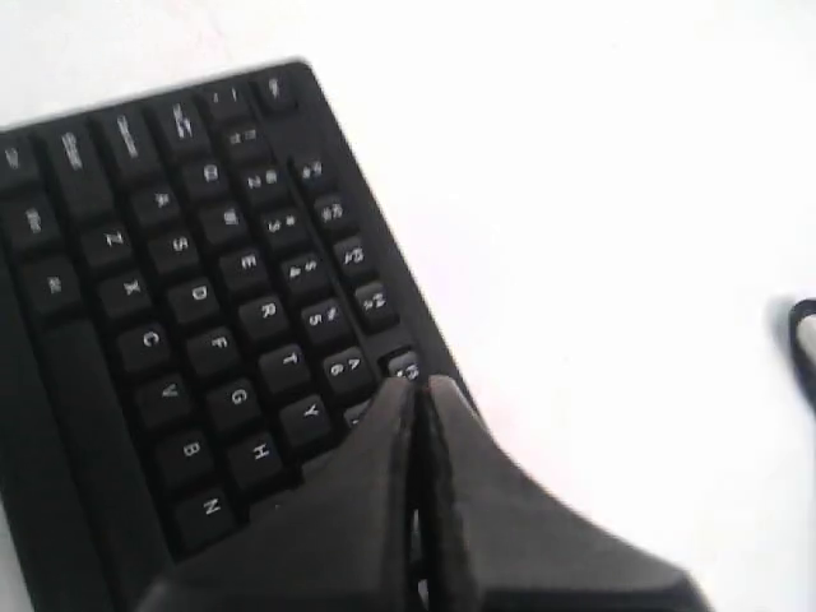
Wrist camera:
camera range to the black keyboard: 0.212 m
